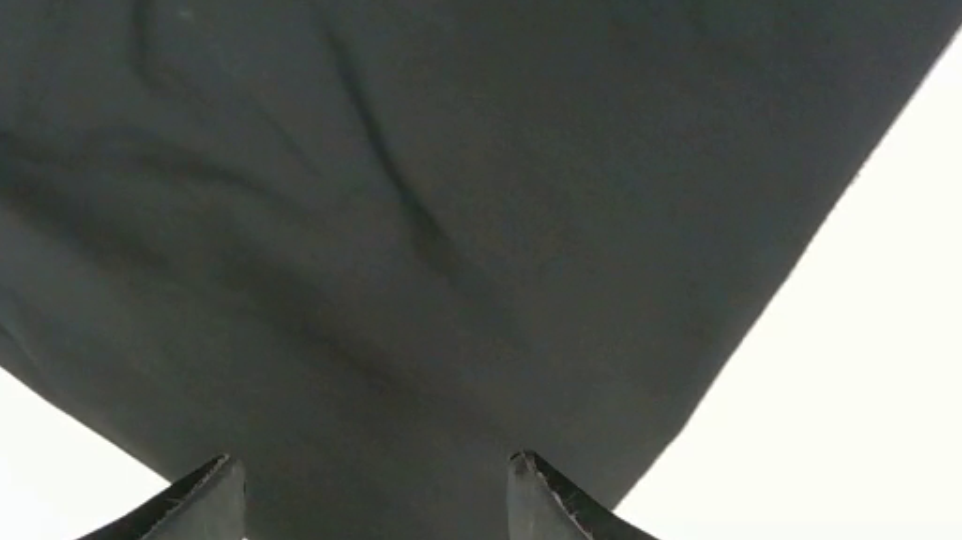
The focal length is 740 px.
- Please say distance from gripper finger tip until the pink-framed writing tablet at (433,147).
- This photo doesn't show any pink-framed writing tablet.
- Locate the cloth and estimate the distance from the camera (centimetres).
- (360,199), 24cm
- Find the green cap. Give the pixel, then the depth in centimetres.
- I don't see any green cap in this image.
